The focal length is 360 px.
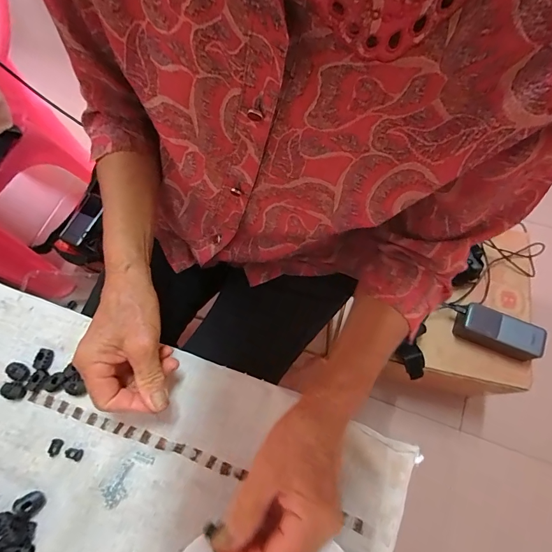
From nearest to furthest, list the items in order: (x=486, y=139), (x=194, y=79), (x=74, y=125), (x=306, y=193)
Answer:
(x=486, y=139) < (x=194, y=79) < (x=306, y=193) < (x=74, y=125)

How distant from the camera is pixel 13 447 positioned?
35.2cm

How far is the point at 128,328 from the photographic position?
303 millimetres

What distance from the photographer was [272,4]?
0.625ft

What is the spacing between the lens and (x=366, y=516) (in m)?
0.323

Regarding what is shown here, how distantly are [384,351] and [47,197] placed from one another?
0.853m

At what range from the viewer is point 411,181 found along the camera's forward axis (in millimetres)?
257

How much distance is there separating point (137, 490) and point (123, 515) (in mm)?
23

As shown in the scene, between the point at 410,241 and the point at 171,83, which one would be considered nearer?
the point at 171,83

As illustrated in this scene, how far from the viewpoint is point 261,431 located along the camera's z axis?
350 millimetres

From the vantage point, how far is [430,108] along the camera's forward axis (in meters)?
0.228

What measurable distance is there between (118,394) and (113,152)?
0.238 metres

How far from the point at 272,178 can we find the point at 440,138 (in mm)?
139

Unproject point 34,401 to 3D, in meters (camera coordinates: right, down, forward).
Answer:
(-0.249, 0.129, 0.367)

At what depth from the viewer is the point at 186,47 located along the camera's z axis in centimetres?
24.1

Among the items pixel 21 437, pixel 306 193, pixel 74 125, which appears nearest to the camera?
pixel 306 193

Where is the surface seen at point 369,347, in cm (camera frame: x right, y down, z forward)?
(8.4, 6.4, 32.0)

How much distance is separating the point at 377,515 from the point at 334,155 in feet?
1.042

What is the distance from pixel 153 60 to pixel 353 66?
15.3cm

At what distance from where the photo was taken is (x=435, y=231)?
327mm

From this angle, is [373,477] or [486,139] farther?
[373,477]

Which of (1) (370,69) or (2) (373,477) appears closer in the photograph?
(1) (370,69)

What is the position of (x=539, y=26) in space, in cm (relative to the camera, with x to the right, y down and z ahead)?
(12.8, -12.1, 17.4)
